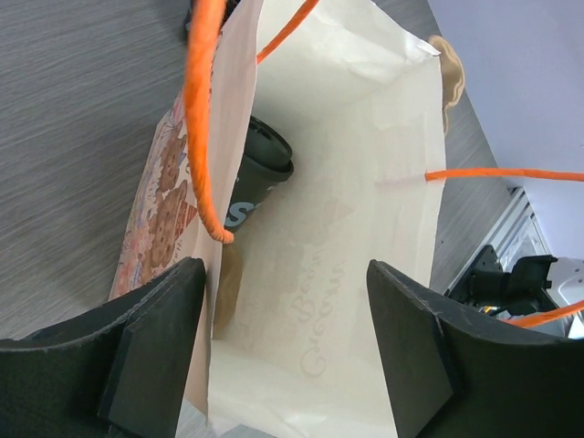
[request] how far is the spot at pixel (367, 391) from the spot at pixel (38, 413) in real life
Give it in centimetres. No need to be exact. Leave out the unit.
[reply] 18
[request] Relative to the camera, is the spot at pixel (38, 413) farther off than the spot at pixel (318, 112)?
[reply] No
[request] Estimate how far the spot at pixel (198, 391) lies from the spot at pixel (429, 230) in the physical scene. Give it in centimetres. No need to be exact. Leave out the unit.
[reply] 15
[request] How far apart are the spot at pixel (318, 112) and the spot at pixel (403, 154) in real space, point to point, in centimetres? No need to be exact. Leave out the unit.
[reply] 10
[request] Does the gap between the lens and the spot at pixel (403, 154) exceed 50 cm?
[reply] No
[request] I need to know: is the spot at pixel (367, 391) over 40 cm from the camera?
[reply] No
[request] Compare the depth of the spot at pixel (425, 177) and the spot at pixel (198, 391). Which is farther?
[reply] spot at pixel (425, 177)
